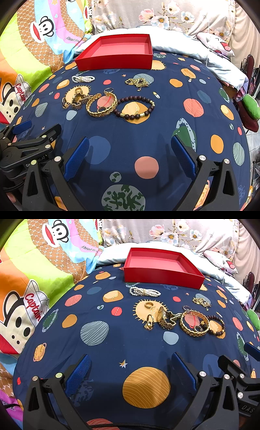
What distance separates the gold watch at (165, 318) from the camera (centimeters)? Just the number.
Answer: 16.4
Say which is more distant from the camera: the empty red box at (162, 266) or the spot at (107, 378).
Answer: empty red box at (162, 266)
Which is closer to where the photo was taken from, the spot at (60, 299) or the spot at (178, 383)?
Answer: spot at (178, 383)
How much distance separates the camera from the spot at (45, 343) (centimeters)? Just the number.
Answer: 13.4
